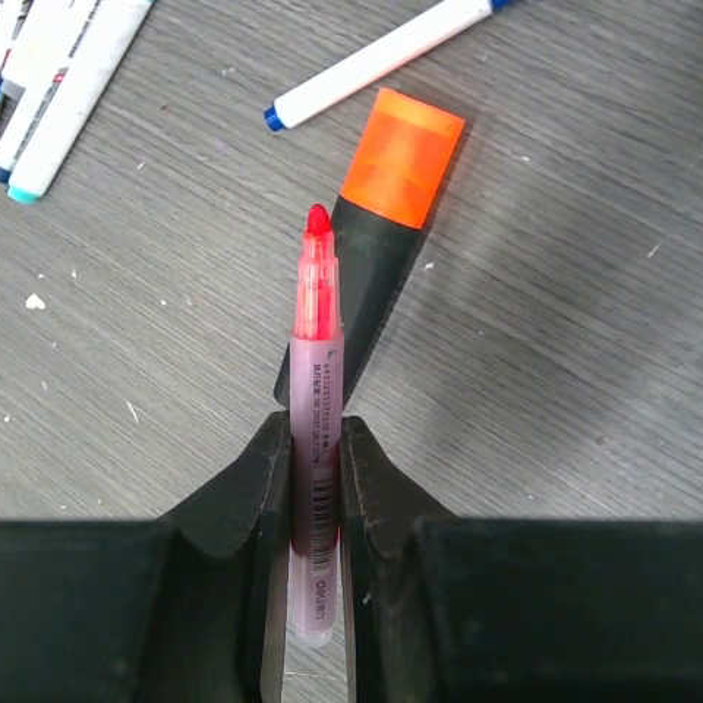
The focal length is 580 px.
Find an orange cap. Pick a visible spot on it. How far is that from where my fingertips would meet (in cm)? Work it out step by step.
Where the fingertips would meet: pixel (316, 427), depth ~ 14.9 cm
Orange cap: pixel (402, 157), depth ~ 16.1 cm
Forward = object depth - fingertip depth = 16.1 - 14.9 = 1.2 cm
Right of the fingertips ~ 2.4 cm
Down from the fingertips ~ -7.4 cm
Straight-line distance = sqrt(forward**2 + right**2 + down**2) = sqrt(1.2**2 + 2.4**2 + (-7.4)**2) = 7.9 cm
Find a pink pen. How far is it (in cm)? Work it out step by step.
Position in the image: (318, 337)
Edges: (290, 425), (340, 425)
Apparent size = 340 - 290 = 50 px
Physical size ~ 1.1 cm
Distance from the camera = focal length * physical size / apparent size = 580 * 1.1 / 50 = 12.8 cm
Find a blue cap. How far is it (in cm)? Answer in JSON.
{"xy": [271, 117], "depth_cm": 18.0}
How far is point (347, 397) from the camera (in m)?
0.200
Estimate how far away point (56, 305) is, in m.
0.243
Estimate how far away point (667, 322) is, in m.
0.160
